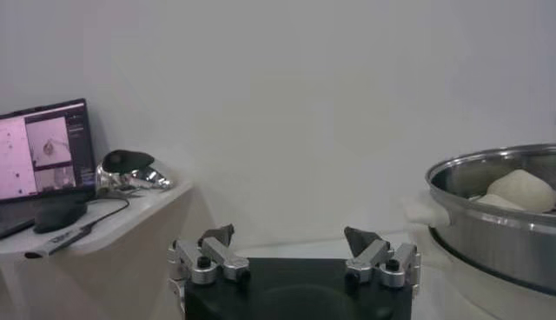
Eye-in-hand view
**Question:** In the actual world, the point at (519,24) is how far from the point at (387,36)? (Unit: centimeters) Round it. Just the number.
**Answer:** 26

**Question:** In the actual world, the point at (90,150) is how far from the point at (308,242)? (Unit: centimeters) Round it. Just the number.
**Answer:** 62

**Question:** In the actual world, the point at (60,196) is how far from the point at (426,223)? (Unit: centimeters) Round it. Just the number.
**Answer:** 87

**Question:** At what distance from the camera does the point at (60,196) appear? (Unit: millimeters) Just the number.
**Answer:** 763

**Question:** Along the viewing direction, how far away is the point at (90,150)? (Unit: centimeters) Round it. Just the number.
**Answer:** 75

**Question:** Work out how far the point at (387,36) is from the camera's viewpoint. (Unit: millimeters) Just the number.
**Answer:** 626

